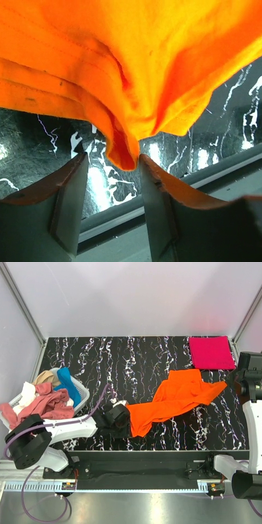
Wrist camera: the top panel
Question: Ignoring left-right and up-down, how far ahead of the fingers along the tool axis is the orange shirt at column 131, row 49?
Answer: around 1.9 centimeters

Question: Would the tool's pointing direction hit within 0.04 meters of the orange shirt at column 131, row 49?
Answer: no

